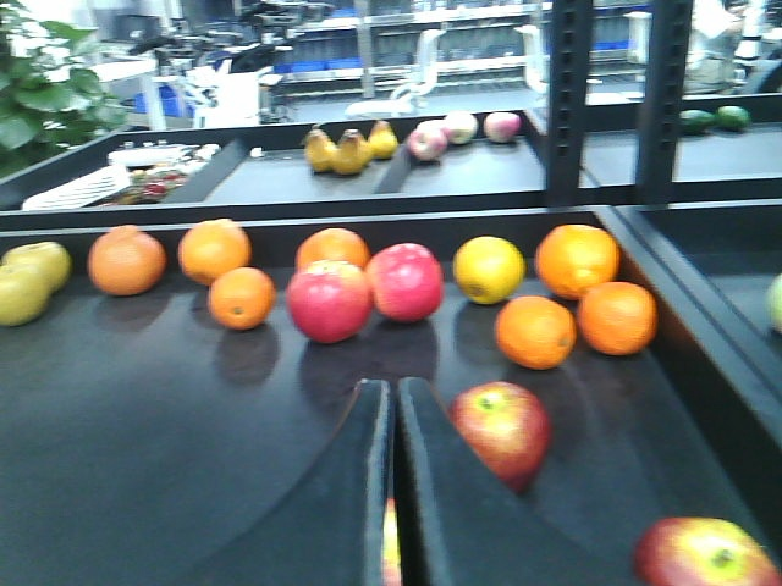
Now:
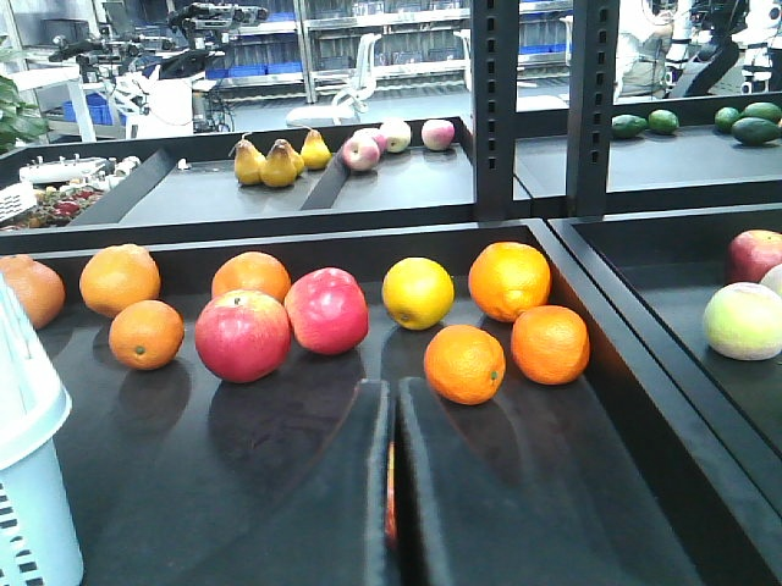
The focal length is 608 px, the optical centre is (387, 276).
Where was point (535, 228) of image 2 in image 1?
[602, 214]
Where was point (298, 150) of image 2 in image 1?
[367, 140]
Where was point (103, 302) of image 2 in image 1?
[200, 270]
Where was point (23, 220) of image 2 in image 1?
[118, 198]
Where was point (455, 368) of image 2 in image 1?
[526, 333]
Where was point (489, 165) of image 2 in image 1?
[559, 153]
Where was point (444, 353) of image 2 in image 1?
[515, 320]
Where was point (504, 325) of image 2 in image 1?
[570, 302]
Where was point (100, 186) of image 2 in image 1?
[184, 170]
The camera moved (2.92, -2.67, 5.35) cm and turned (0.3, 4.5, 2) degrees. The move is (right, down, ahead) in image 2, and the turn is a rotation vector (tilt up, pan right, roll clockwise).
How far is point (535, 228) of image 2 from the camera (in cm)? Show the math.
Same point in image 1: (602, 214)
Lens distortion: small
Corrected for the turn = (602, 214) rotated by (-0.3, -4.5, -2) degrees = (547, 212)
Disparity in y = 212 - 228 = -16 px
Pixels from centre = 212 - 276 = -64 px
Depth = (focal length · move down - pixels from centre · move ahead) / disparity = (608 · (-2.67) - (-64) · 5.35) / (-16) = (-1623.36 - (-342.4)) / (-16) = -1280.96 / (-16) = 80.1 cm
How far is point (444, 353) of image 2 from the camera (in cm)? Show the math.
Same point in image 1: (515, 320)
Lens distortion: small
Corrected for the turn = (515, 320) rotated by (-0.3, -4.5, -2) degrees = (467, 319)
Disparity in y = 319 - 353 = -34 px
Pixels from centre = 319 - 276 = 43 px
Depth = (focal length · move down - pixels from centre · move ahead) / disparity = (608 · (-2.67) - 43 · 5.35) / (-34) = (-1623.36 - 230.05) / (-34) = -1853.41 / (-34) = 54.5 cm
